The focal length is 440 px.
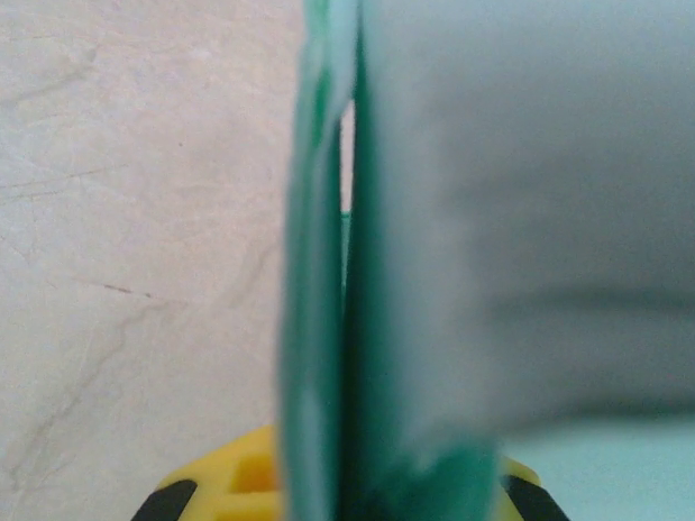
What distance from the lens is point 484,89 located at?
0.16m

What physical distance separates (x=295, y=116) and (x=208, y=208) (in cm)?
8.3

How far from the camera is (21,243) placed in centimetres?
16.3

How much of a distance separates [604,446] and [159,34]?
0.923 ft

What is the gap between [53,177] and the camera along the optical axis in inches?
7.11

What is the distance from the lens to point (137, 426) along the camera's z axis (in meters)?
0.14

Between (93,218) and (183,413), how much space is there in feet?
0.29

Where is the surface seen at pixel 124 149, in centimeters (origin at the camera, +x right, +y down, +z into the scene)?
(-10.2, -5.0, 19.9)

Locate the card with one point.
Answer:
(494, 218)

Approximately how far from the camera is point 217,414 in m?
0.15

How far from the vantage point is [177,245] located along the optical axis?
182mm

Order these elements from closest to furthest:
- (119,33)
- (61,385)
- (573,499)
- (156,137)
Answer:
1. (573,499)
2. (61,385)
3. (156,137)
4. (119,33)

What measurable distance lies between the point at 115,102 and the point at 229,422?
6.37 inches

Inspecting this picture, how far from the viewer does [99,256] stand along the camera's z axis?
0.17 meters

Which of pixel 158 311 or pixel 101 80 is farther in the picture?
pixel 101 80

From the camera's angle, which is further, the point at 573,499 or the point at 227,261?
the point at 227,261

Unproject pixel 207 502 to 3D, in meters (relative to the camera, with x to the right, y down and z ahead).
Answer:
(-0.018, 0.032, 0.057)

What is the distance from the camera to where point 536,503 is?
0.06 m
